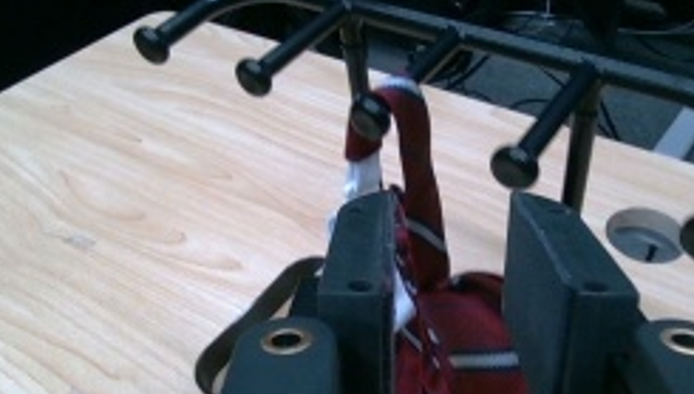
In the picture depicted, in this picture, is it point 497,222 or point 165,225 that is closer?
point 497,222

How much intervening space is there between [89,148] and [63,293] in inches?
6.04

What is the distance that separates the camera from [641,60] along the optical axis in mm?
1658

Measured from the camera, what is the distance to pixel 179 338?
356mm

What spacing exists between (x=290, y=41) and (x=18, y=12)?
103.2 cm

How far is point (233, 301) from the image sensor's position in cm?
37.1

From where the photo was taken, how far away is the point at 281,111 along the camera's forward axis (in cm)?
51.8

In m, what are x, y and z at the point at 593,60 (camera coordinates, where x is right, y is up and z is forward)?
(0.070, 0.039, 0.172)

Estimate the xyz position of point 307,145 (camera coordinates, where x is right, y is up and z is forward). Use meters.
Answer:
(-0.029, 0.039, 0.479)

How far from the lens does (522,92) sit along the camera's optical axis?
1625mm

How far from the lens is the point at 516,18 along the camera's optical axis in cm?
187.6

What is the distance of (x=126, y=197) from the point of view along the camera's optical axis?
0.459 meters

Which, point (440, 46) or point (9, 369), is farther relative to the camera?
point (9, 369)

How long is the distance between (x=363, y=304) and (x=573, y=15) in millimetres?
1935

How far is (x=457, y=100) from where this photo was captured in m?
0.501

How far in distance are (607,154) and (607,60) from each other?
0.934 feet

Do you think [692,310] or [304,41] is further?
[692,310]

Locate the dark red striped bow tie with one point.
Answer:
(446, 358)
